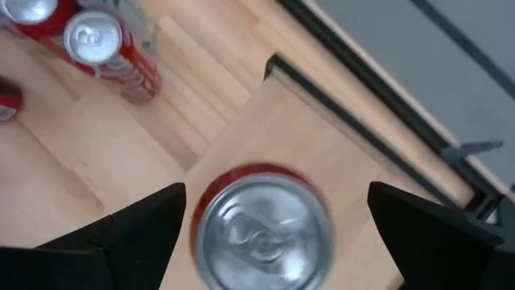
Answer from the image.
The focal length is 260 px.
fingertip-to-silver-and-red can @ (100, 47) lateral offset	0.162 m to the left
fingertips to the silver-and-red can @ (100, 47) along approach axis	0.175 m
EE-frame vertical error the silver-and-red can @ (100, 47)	0.058 m up
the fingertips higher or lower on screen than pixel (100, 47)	lower
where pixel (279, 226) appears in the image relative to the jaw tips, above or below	below
